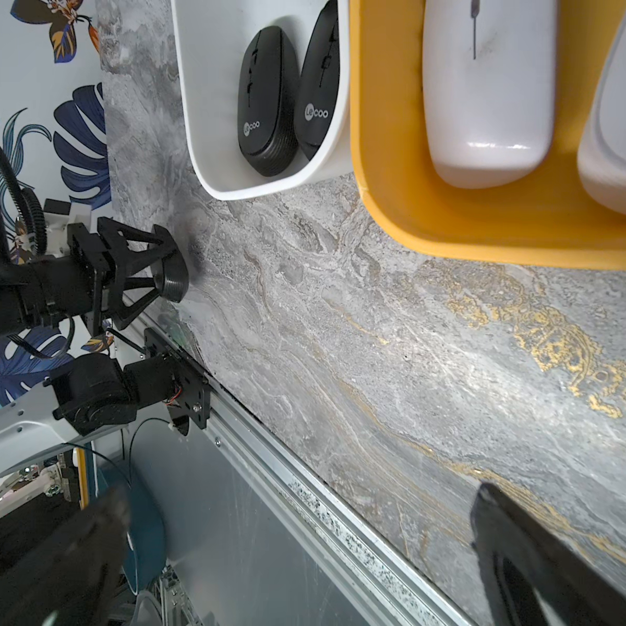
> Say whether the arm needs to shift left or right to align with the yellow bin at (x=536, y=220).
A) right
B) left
A)
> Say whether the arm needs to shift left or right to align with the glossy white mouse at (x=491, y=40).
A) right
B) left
A)
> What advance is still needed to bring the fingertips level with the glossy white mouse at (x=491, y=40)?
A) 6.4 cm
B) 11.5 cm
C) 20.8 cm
B)
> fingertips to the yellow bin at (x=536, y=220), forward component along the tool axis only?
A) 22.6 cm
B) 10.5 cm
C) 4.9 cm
B)
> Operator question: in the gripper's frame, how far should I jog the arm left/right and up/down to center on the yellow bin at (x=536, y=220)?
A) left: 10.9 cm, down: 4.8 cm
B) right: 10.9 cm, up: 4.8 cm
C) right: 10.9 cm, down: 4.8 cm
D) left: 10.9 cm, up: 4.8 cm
B)
